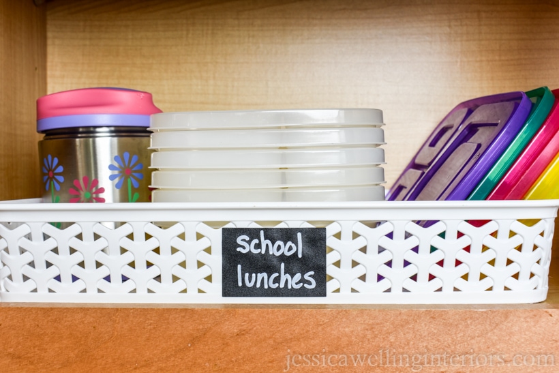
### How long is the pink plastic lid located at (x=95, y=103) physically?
96 millimetres

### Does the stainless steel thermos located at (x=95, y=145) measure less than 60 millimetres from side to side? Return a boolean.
false

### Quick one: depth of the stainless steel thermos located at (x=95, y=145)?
625 millimetres

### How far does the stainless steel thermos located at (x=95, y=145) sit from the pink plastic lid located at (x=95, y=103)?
35 millimetres

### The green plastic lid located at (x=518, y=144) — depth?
585 millimetres

